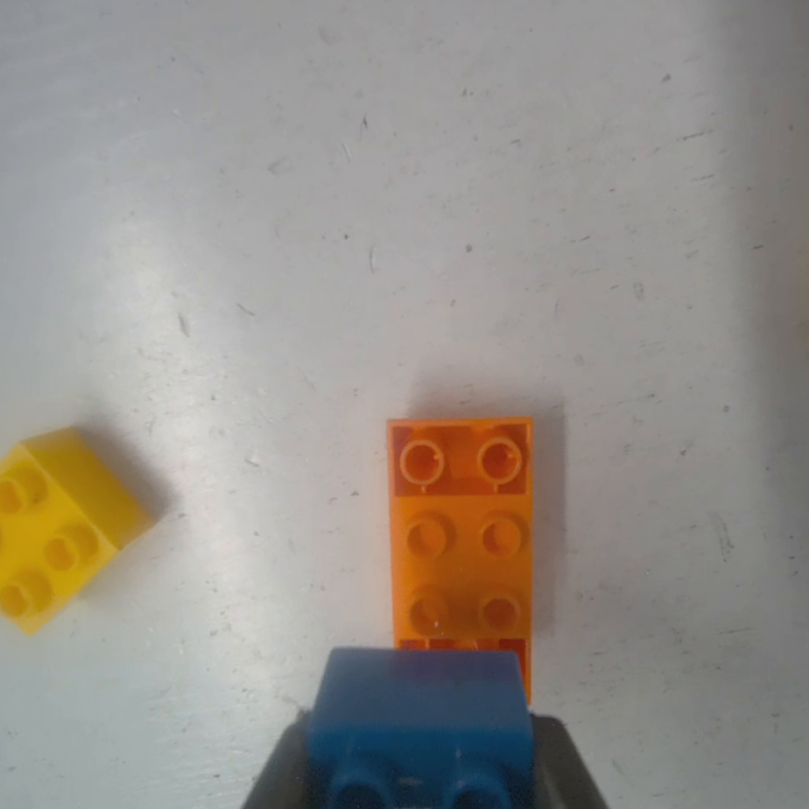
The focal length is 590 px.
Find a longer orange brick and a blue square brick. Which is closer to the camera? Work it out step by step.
Longer orange brick: pixel (461, 538), depth ≈ 12.7 cm
Blue square brick: pixel (419, 721), depth ≈ 8.1 cm
Comparison: 8.1 < 12.7
Closer to the camera: blue square brick
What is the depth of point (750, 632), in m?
0.147
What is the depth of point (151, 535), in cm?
15.1
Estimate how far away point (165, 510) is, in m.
0.150
